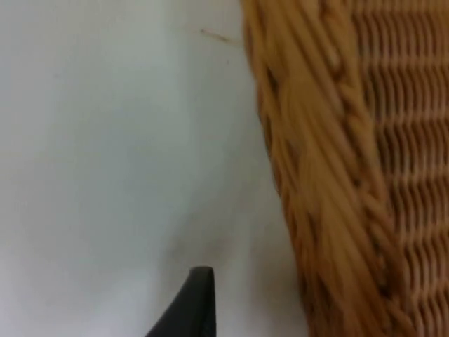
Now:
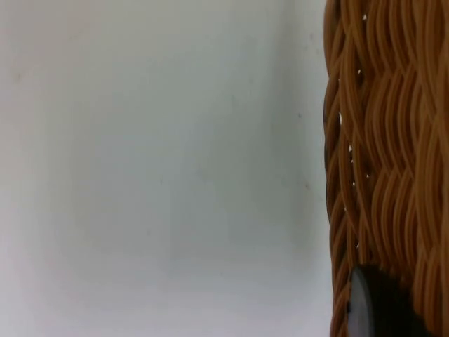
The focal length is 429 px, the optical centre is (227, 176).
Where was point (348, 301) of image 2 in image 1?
on the gripper
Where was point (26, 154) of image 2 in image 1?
out of view
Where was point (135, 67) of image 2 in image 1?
out of view
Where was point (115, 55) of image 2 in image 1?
out of view
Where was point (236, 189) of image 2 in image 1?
out of view
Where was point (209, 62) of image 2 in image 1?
[47, 255]
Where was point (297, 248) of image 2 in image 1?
out of view
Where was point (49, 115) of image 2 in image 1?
out of view
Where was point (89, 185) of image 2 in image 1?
out of view
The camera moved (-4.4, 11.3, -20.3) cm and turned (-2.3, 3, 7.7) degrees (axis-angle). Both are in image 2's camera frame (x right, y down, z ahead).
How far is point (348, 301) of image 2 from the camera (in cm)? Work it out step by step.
Match in image 1: it moves with the camera, so can't triangulate
Estimated depth ≈ 11.5 cm
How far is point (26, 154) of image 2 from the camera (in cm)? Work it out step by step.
Match in image 1: out of view, so can't triangulate
Estimated depth ≈ 26.2 cm
